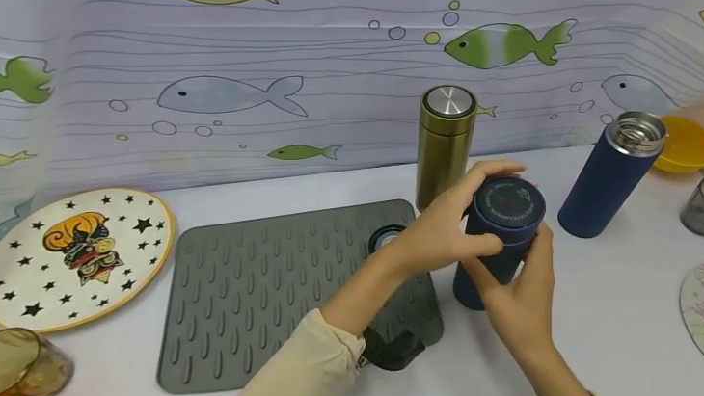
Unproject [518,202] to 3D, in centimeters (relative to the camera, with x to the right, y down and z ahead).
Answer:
(14.4, 0.5, 37.7)

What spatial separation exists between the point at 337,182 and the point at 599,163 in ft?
1.204

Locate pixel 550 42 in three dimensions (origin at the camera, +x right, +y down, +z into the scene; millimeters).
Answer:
(248, -218, 528)

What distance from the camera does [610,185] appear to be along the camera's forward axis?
1.691 feet

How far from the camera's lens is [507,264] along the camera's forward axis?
416 mm

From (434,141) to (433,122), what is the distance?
0.117 feet

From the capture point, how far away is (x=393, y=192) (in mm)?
649

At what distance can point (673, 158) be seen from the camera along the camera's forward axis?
0.651m

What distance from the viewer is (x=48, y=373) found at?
1.717 feet

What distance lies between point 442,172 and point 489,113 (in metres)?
0.149

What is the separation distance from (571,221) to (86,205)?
0.665 metres

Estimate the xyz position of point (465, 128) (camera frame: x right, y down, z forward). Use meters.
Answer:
(0.126, -0.086, 0.486)

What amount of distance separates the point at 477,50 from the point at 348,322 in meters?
0.371

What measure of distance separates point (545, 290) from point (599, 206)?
0.719ft

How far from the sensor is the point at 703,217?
571 mm

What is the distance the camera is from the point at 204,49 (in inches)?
19.58

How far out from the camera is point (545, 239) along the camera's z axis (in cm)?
40.4

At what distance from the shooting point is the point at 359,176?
687 millimetres
